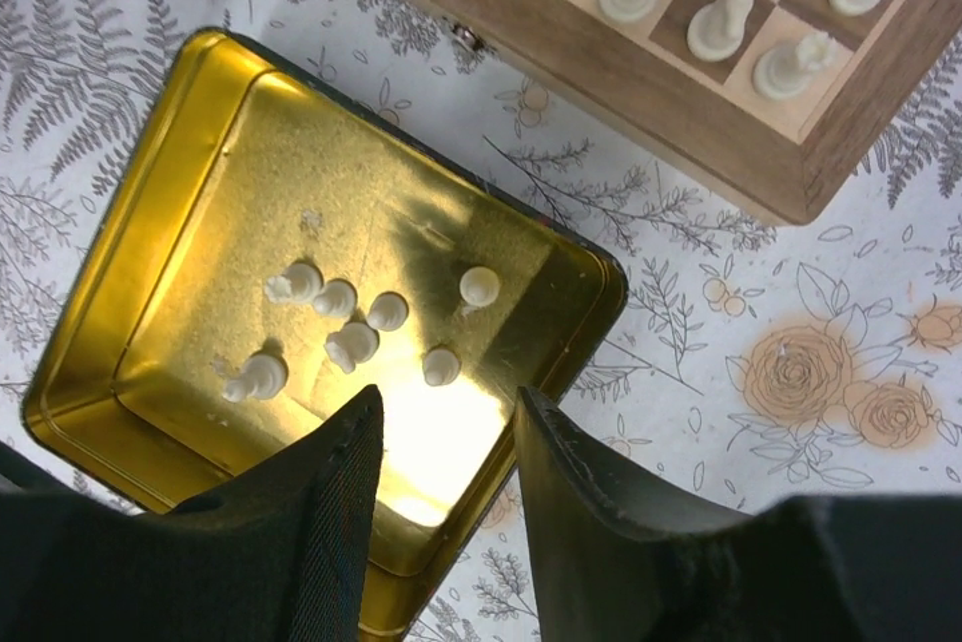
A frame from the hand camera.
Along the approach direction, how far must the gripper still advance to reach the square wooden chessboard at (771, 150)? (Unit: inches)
about 3.7 in

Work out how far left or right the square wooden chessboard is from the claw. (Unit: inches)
4.4 in right

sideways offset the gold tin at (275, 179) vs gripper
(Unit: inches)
2.9 in left

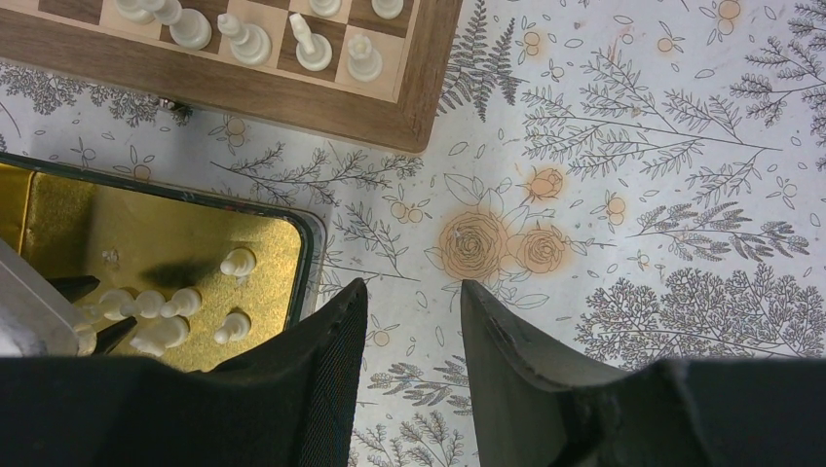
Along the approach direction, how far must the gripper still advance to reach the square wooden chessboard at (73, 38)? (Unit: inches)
about 5.2 in

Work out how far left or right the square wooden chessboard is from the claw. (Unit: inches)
6.9 in left

